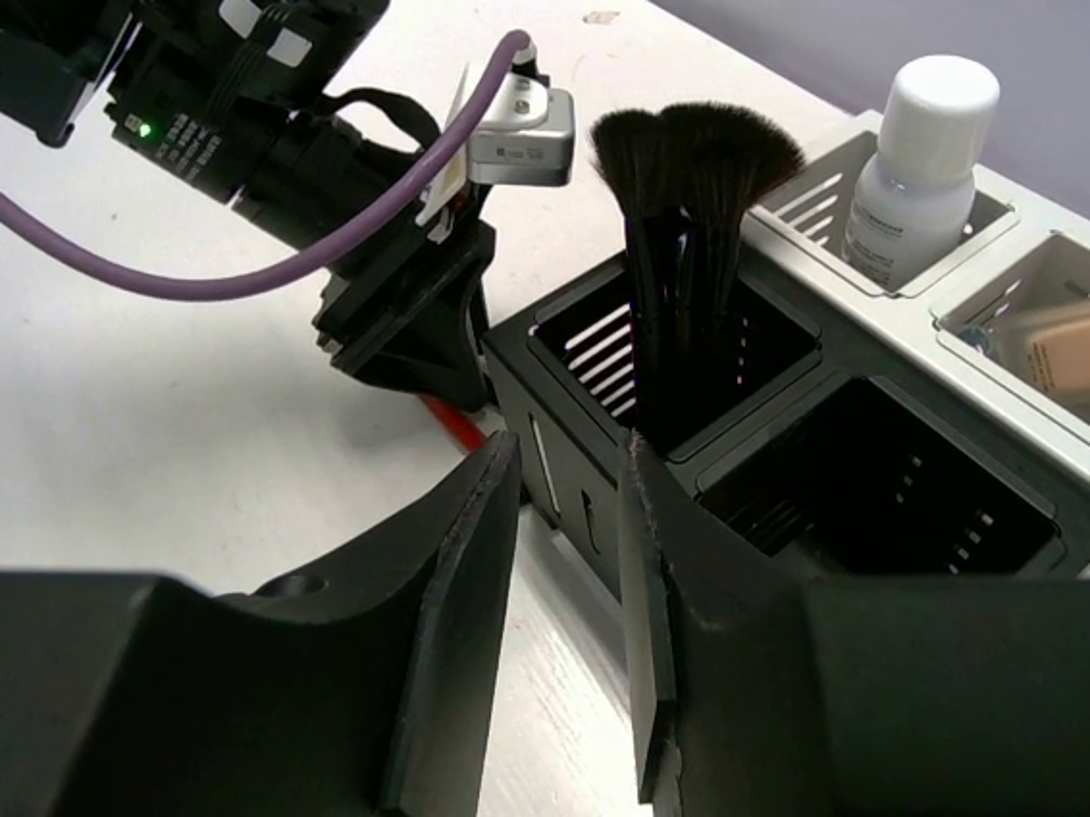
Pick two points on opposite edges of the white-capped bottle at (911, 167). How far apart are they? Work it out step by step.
Actual size ≈ 3.8 cm
Edges: (875, 155), (973, 190)
Apparent size = sqrt((973 - 875)^2 + (190 - 155)^2) = 104 px
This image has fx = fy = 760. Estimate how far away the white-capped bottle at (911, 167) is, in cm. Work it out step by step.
Depth = focal length * actual size / apparent size = 760 * 3.8 / 104 = 27.8 cm
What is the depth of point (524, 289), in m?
0.476
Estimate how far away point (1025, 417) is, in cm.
23.8
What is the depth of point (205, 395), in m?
0.443
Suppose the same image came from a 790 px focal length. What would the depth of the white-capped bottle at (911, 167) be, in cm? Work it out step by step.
Depth = focal length * actual size / apparent size = 790 * 3.8 / 104 = 28.9 cm
